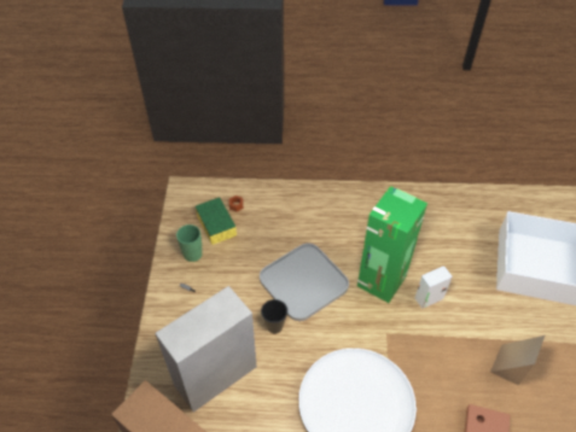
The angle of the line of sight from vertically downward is 39 degrees.
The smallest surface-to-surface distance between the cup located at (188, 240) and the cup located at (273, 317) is 7.8 inches.
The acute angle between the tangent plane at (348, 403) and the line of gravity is 90 degrees.
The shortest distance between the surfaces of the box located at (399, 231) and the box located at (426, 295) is 1.5 inches.
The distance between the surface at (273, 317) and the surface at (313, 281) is 4.7 inches.
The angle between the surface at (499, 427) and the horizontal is 0 degrees.
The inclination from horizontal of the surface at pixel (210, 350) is 90 degrees.
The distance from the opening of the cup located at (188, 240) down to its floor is 2.7 inches.
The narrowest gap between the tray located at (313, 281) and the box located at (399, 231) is 0.6 inches.
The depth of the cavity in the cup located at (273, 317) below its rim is 2.4 inches.
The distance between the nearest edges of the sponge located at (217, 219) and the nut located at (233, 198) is 0.5 inches.
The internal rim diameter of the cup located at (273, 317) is 1.8 inches.
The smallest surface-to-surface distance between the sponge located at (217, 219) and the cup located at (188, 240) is 0.8 inches.
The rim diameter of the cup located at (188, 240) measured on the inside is 1.8 inches.
